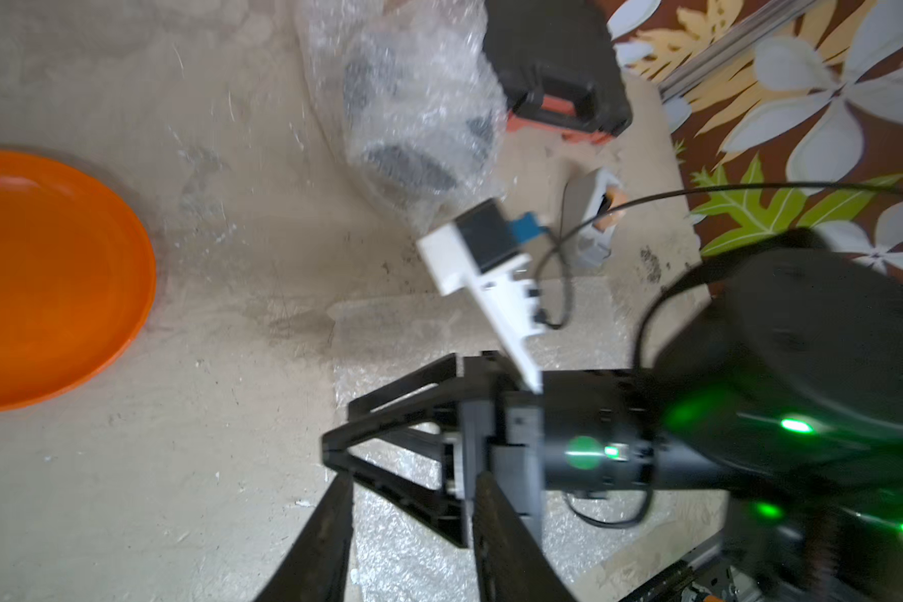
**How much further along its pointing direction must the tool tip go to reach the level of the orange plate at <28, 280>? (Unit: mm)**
136

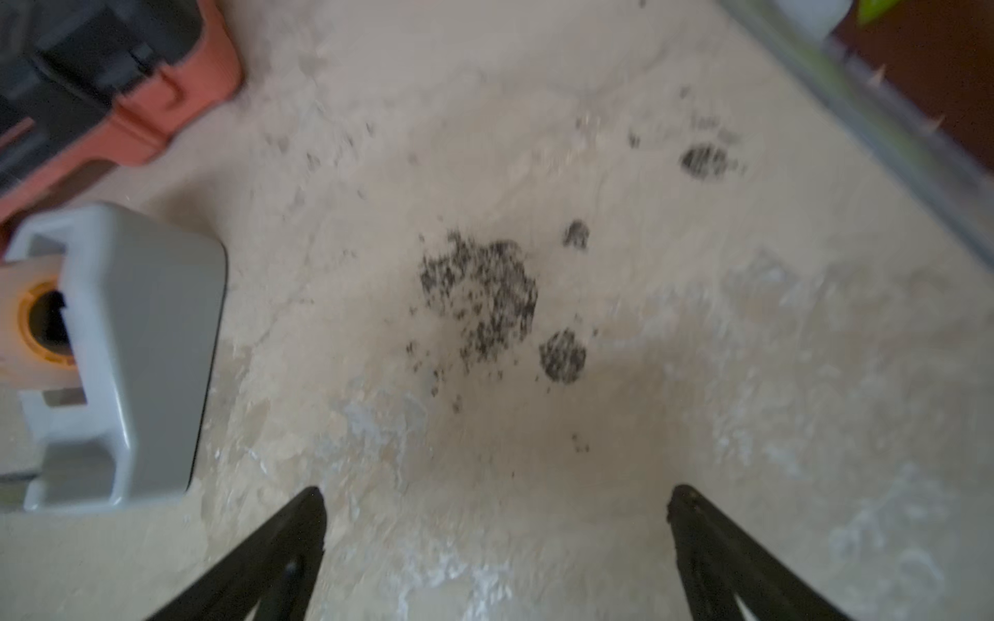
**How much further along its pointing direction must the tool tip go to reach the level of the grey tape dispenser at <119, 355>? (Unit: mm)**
49

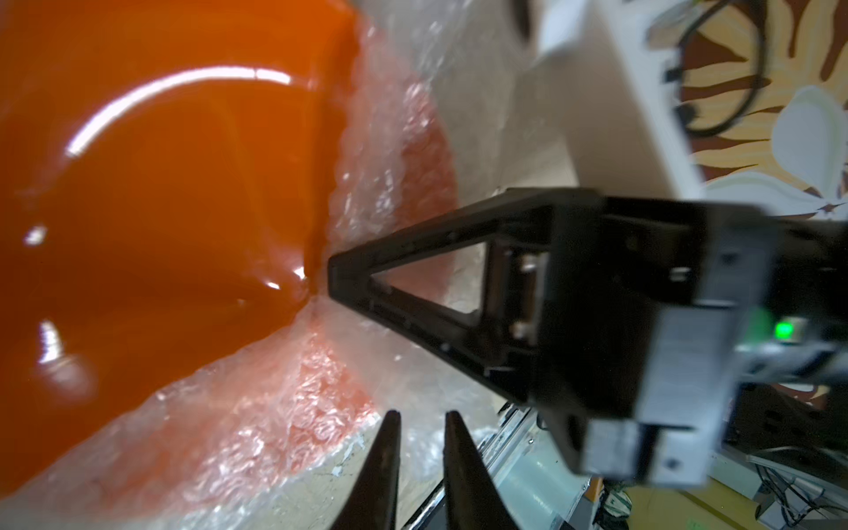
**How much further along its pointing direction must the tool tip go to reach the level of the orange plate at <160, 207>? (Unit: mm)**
16

